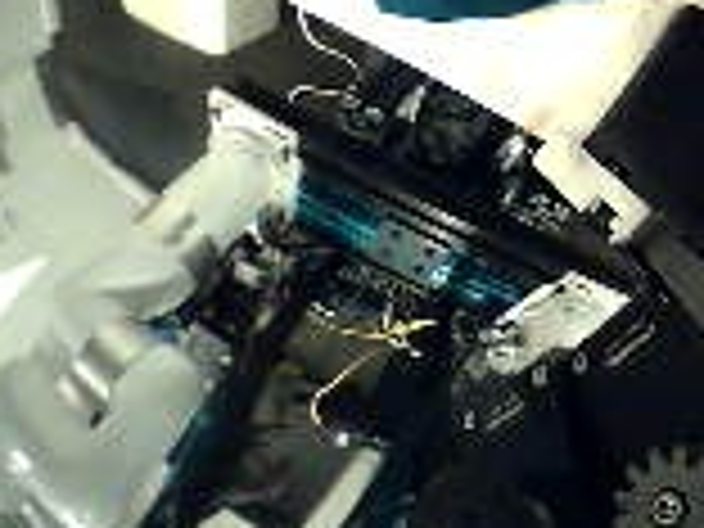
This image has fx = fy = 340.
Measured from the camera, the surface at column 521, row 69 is 10.0 inches away.
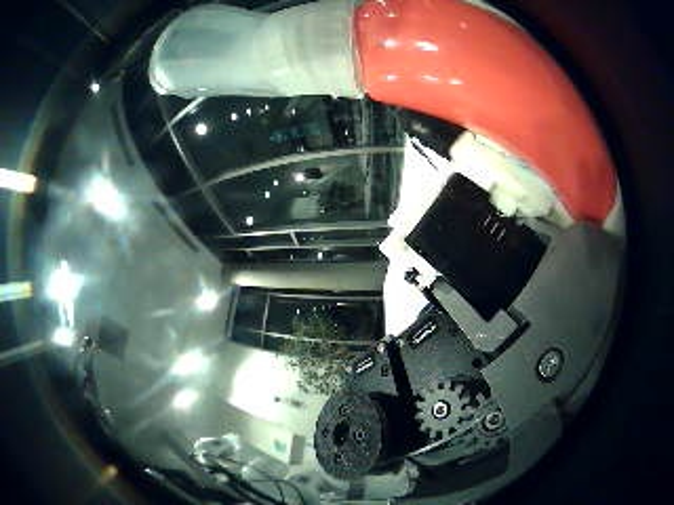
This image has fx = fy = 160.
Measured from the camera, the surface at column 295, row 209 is 187.8 inches away.
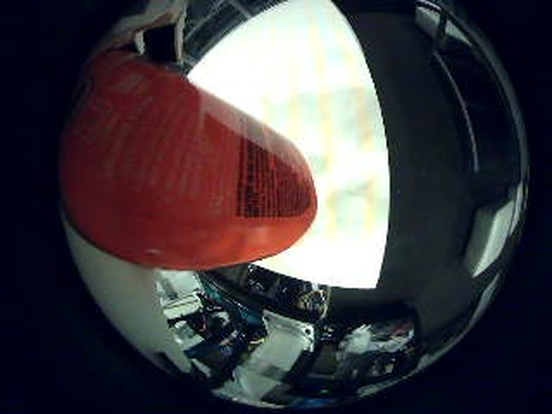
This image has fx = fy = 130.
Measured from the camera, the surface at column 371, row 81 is 7.7 inches away.
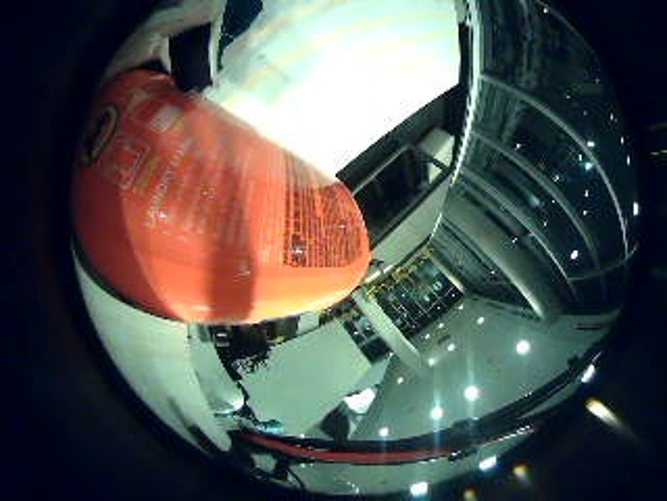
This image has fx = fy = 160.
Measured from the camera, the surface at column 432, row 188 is 44.2 inches away.
